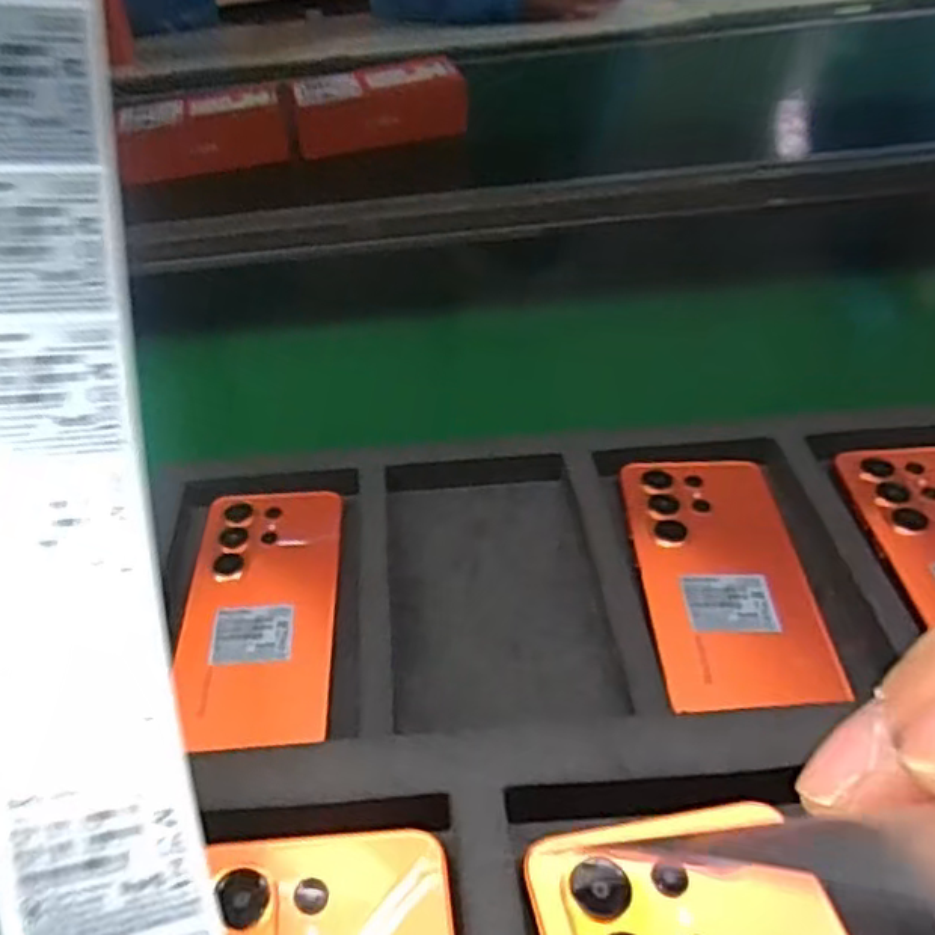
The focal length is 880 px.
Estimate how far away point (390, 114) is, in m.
0.965
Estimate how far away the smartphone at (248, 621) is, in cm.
45.2
